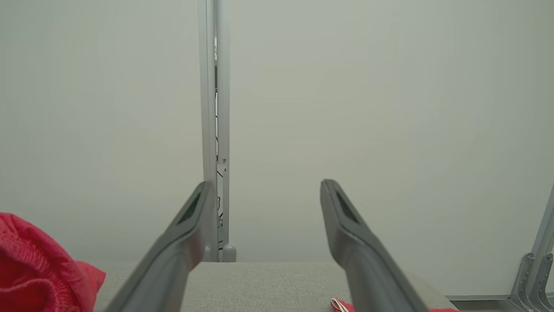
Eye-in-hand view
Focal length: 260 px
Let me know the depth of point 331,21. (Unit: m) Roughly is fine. 0.67
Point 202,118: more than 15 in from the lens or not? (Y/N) Y
